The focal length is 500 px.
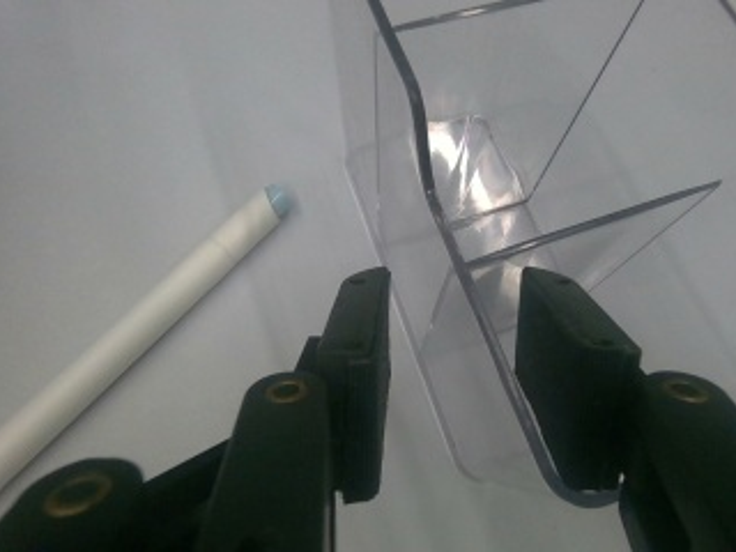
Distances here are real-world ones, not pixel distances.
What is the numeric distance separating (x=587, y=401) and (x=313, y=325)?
0.369 ft

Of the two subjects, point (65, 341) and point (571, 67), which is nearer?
point (65, 341)

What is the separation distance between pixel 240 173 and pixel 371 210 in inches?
2.10

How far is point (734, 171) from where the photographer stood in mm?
194

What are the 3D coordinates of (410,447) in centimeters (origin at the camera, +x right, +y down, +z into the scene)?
(1.4, 5.4, 15.6)

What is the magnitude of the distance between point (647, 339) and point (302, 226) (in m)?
0.129

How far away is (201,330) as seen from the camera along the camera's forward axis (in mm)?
169

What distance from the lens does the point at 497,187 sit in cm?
19.0

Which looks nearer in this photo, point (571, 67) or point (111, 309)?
point (111, 309)

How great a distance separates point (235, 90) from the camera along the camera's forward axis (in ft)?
0.668

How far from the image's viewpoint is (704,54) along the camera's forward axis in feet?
0.708

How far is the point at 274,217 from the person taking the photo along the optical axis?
0.175 m

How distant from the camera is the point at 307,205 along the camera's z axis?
186 mm

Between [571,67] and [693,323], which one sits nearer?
[693,323]

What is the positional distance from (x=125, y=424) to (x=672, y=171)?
0.718ft

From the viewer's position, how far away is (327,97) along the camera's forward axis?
20.3 centimetres

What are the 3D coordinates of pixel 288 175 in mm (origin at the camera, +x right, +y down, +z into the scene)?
(-29, -38, 190)
